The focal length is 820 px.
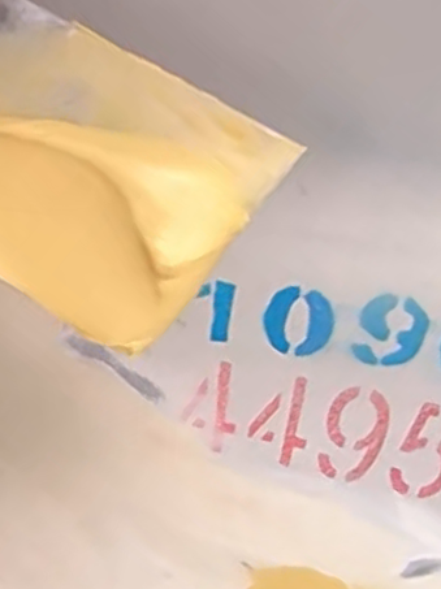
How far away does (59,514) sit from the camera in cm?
54.7

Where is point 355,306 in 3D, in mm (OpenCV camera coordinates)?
(58, 5, 364)

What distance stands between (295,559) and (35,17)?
0.388 m

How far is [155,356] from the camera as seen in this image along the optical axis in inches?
16.24

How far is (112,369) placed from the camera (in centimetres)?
42.7

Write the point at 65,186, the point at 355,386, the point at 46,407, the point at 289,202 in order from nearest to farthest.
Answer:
the point at 65,186 < the point at 289,202 < the point at 355,386 < the point at 46,407

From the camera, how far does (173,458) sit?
0.468 m

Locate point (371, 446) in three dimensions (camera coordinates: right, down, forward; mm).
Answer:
(76, 77, 425)

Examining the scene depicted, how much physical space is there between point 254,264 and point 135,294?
0.145 metres

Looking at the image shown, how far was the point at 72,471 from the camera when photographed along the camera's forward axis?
0.500m

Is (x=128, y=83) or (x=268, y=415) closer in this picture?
(x=128, y=83)

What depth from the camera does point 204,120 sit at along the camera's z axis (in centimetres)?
22.8

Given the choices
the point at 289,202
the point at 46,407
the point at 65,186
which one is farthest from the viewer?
the point at 46,407

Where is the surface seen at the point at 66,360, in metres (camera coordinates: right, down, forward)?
(-0.081, 0.035, 0.425)

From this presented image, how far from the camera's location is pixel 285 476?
18.13 inches

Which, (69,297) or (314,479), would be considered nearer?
(69,297)

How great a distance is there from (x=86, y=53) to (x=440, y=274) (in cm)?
18.3

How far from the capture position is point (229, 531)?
0.510 m

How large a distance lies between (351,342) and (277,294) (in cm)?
4.1

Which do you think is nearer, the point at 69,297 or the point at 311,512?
the point at 69,297

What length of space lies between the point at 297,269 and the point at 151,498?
0.211m

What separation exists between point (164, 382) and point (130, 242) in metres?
0.214

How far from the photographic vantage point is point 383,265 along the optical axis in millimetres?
350
